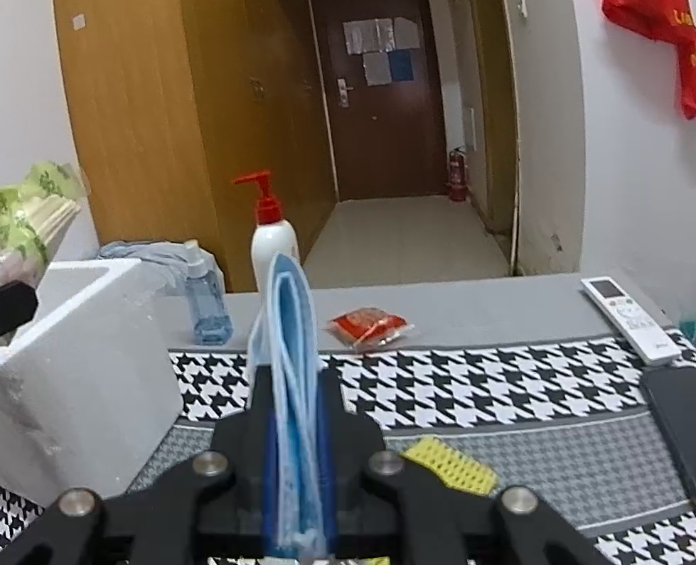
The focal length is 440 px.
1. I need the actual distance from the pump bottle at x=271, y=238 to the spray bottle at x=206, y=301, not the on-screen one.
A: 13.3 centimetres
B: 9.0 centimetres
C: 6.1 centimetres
A
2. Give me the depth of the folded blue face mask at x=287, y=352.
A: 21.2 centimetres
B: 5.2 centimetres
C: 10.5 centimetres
C
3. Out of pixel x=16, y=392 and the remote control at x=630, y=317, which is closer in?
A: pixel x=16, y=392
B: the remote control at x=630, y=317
A
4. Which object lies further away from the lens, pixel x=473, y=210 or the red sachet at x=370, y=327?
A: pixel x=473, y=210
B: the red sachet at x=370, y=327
A
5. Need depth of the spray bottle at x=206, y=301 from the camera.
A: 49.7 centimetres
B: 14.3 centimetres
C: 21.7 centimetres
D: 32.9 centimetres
A
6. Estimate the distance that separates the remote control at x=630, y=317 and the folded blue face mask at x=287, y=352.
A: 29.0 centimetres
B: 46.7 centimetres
B
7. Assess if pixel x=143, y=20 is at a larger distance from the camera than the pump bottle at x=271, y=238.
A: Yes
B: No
A
